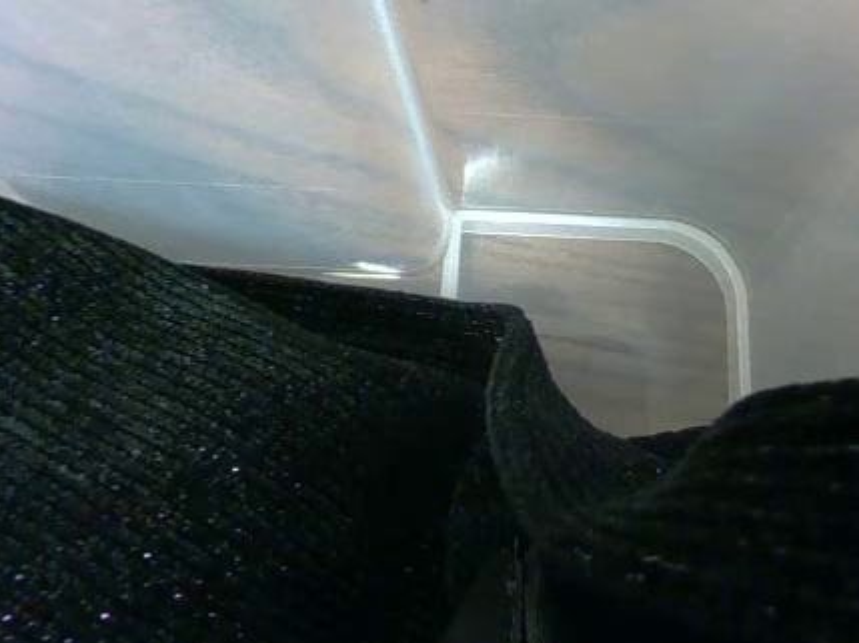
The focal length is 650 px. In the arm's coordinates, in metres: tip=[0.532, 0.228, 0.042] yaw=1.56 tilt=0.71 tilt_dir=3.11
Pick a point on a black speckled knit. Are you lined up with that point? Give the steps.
Black speckled knit: at (223, 459)
Going straight down, the gripper lands at: (521, 596)
Offset right in the image ≈ -0.061 m
Offset up in the image ≈ 0.024 m
Image right, in the arm's axes = (cos(yaw), sin(yaw)) = (cos(1.56), sin(1.56)) = (0.011, 1.000)
Image up, in the arm's axes = (-sin(yaw), cos(yaw)) = (-1.000, 0.011)
Move = offset right × image right + offset up × image up = -0.061 × (0.011, 1.000) + 0.024 × (-1.000, 0.011) = (-0.025, -0.061) m
Target = tip + move = (0.532, 0.228) + (-0.025, -0.061) = (0.507, 0.167) m
Length of the move = √((-0.025)² + (-0.061)²) = 0.066 m
Lined up (within 0.02 m)? 0.066 ≥ 0.02, so no
